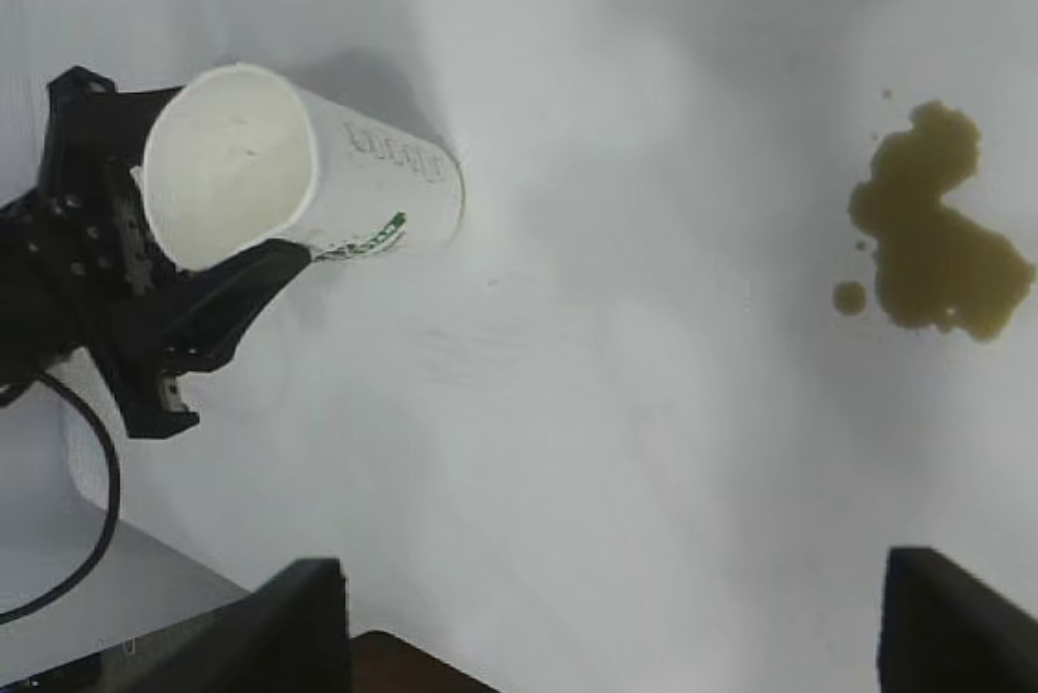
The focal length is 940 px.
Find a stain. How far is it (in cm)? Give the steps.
Position in the image: (931, 233)
Edges: (894, 133), (980, 340)
Size in pixels = √((980 − 894)² + (340 − 133)²) = 224 px
True size ≈ 7.1 cm
Distance = focal length × true size / size in pixels = 940 × 7.1 / 224 = 29.8 cm
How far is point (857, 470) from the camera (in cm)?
32.9
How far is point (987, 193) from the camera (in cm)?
29.0
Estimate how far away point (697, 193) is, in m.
0.351
